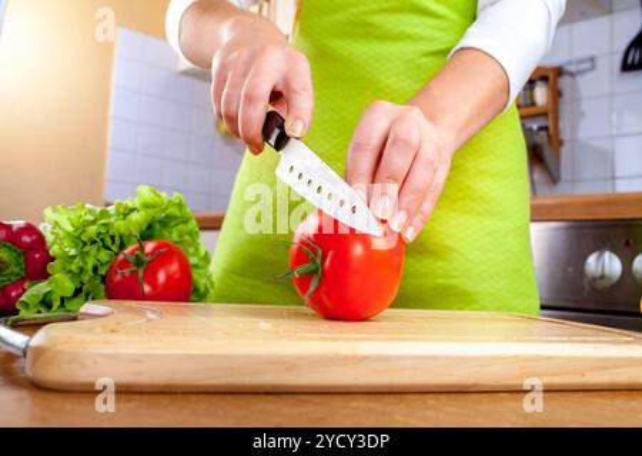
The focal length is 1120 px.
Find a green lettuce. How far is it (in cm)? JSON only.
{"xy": [104, 241], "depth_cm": 106.4}
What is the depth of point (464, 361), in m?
0.730
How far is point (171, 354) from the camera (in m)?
0.696
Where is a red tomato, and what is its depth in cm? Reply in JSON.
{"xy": [345, 268], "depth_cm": 88.2}
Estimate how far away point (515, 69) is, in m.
0.970
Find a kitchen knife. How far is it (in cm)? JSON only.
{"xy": [317, 178], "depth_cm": 87.0}
